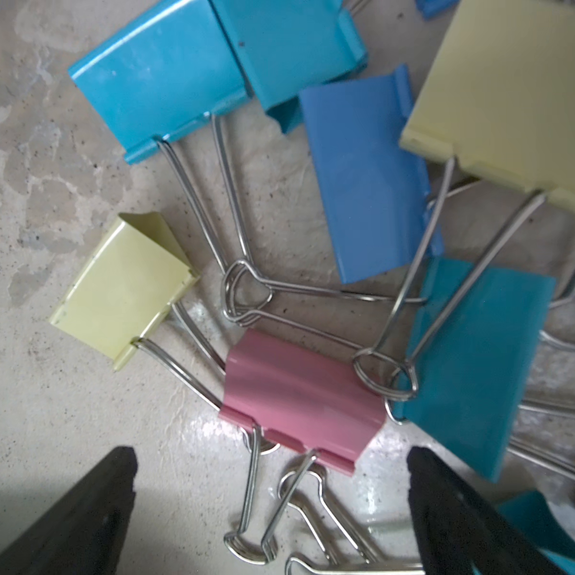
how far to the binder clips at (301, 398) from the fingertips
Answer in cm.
2.2 cm

